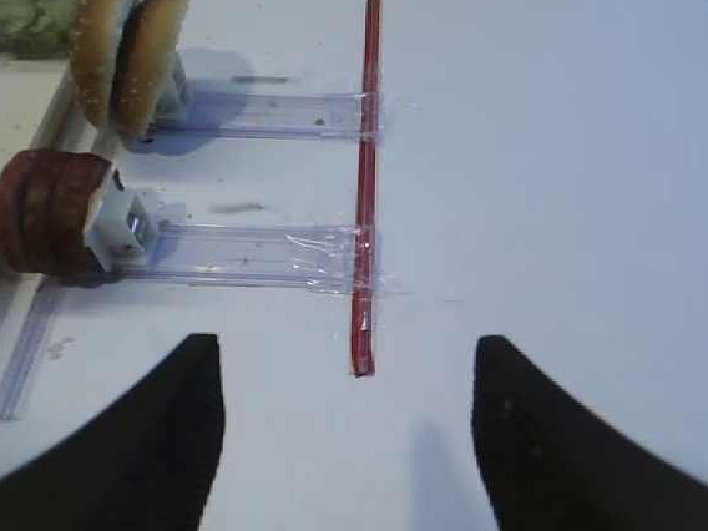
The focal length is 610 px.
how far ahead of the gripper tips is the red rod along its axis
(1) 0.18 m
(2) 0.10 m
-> (1) 0.18 m
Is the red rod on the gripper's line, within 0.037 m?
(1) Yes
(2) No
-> (2) No
